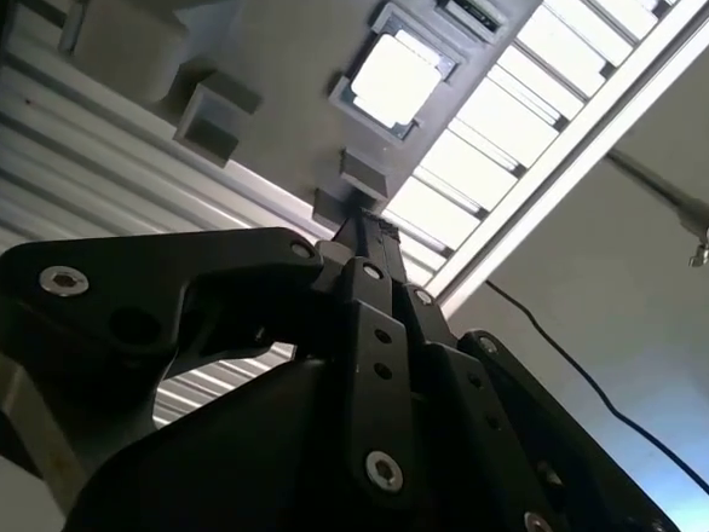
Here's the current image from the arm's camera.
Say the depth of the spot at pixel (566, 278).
Looking through the camera, the spot at pixel (566, 278) is about 136.5 cm away.
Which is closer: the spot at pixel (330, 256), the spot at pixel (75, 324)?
Of the spot at pixel (330, 256) and the spot at pixel (75, 324), the one in front from the camera's view is the spot at pixel (75, 324).
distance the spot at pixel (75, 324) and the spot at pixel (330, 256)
Measured point to point, the spot at pixel (75, 324) and the spot at pixel (330, 256) are 6.9 cm apart.
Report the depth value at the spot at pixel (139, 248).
The depth of the spot at pixel (139, 248) is 8.5 cm.
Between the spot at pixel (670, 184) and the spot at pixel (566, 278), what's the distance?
The real-world distance between the spot at pixel (670, 184) and the spot at pixel (566, 278) is approximately 89.8 cm.
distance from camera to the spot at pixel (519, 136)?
From the look of it, the spot at pixel (519, 136) is 31.7 cm from the camera.
